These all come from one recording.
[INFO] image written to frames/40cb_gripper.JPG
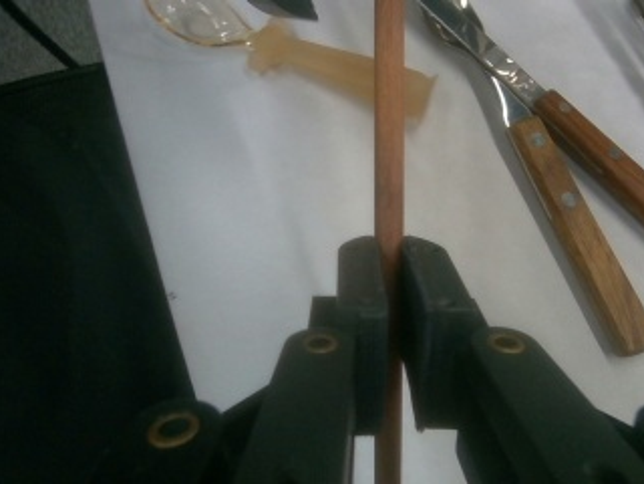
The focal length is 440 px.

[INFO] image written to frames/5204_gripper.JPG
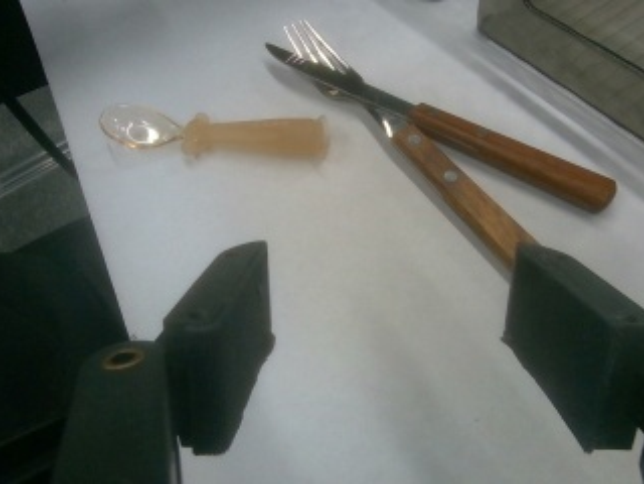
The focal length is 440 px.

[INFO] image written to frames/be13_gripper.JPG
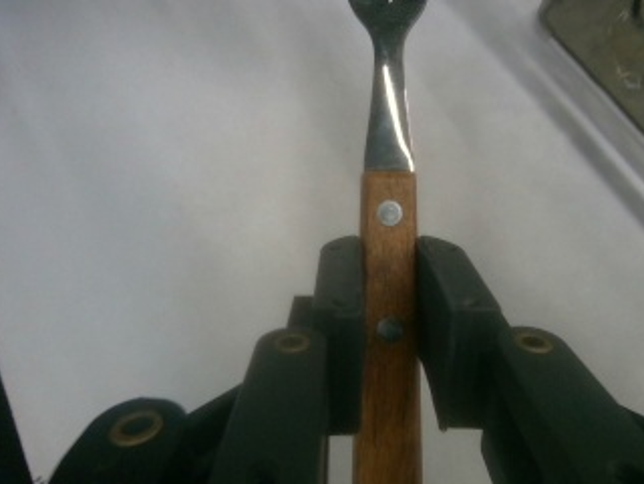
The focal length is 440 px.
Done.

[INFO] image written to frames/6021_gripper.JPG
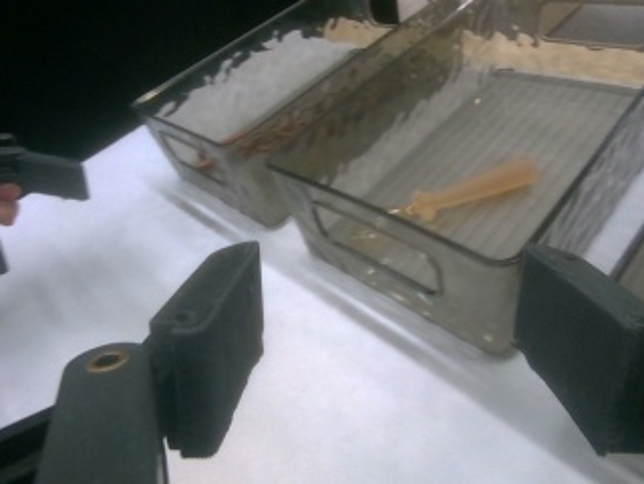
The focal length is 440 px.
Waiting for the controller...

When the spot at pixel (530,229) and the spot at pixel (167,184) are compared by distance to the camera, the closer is the spot at pixel (530,229).
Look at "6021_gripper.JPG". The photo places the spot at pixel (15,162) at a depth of 28 centimetres.
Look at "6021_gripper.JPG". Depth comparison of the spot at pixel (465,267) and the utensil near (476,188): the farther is the utensil near (476,188).
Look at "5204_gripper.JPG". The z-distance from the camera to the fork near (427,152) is 20 centimetres.
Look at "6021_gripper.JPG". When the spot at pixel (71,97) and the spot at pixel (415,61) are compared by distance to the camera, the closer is the spot at pixel (415,61).
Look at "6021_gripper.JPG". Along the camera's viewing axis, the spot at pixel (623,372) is 6 centimetres out.
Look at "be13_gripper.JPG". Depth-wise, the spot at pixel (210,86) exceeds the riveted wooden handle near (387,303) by 9 centimetres.
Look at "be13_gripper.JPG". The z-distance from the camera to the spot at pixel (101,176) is 17 centimetres.
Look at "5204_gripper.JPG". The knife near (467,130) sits 20 centimetres from the camera.
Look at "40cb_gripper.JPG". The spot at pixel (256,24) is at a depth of 20 centimetres.
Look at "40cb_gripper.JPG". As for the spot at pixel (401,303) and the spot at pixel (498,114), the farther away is the spot at pixel (498,114).
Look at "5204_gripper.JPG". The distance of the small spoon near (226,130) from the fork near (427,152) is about 11 centimetres.
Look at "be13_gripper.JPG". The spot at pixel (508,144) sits 16 centimetres from the camera.
